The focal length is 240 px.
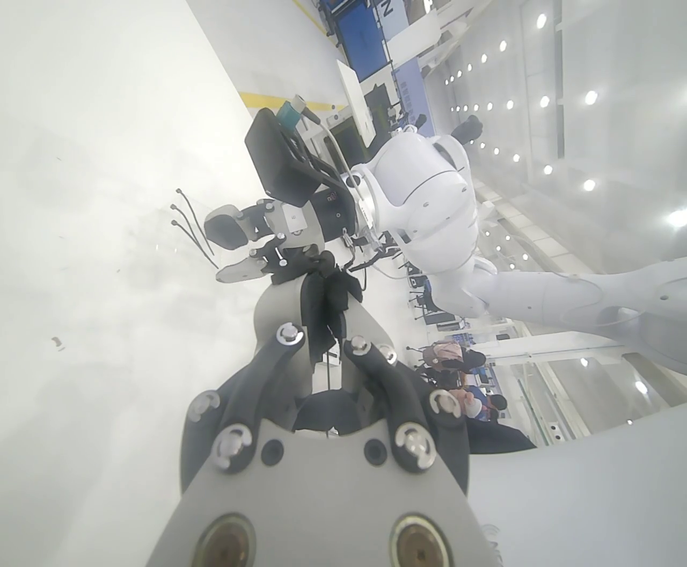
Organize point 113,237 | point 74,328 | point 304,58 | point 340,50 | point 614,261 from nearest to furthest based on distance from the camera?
point 74,328 < point 113,237 < point 304,58 < point 614,261 < point 340,50

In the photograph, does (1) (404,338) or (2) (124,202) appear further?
(1) (404,338)

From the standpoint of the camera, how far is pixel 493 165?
562.1 centimetres

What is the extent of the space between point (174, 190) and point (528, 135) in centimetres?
654.1

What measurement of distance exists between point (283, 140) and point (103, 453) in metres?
0.281

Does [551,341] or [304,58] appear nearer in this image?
[304,58]

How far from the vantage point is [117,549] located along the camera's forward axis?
0.186 metres

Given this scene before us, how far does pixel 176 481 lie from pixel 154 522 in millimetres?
29

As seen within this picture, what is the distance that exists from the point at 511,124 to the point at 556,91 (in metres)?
0.936

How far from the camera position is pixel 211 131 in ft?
1.334

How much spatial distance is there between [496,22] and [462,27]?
72.2 cm

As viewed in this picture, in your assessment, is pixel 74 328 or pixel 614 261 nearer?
pixel 74 328

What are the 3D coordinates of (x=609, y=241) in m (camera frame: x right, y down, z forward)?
(4.506, -0.640, 3.854)

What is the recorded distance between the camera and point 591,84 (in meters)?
3.515

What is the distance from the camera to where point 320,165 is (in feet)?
0.654

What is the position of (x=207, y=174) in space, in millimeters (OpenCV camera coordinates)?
(-193, -167, 375)

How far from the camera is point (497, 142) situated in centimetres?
537.0

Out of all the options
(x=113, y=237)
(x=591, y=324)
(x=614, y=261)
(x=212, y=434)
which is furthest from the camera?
(x=614, y=261)

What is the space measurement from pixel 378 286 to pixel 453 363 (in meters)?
1.488

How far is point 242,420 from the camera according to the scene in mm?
65

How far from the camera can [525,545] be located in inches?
7.09

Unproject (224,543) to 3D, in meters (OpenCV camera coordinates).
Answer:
(-0.020, 0.050, 0.046)

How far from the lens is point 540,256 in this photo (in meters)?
4.728
